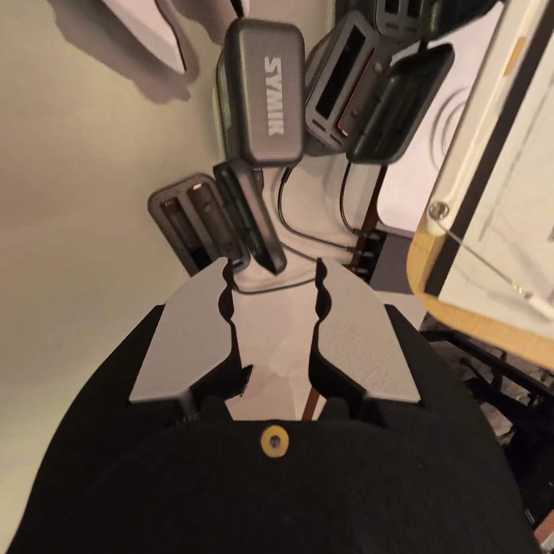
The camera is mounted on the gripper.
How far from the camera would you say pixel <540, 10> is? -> About 13.1 cm
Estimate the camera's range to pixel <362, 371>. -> About 6.8 cm
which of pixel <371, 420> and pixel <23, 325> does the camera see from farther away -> Pixel <23, 325>
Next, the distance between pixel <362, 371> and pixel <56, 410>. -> About 29.9 cm
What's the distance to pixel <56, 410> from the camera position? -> About 22.6 cm
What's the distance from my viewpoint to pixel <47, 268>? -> About 18.2 cm
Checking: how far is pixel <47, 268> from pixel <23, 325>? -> About 5.4 cm
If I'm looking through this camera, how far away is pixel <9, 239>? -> About 16.8 cm
